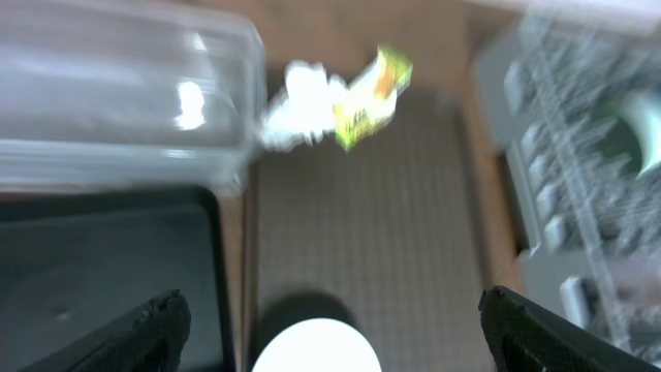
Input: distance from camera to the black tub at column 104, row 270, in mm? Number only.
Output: 298
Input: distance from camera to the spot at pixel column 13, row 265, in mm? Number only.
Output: 279
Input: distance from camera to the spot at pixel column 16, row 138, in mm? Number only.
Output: 305
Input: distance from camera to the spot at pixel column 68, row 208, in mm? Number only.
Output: 293
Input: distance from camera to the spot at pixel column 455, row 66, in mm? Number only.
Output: 525
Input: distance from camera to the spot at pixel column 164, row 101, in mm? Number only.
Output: 357
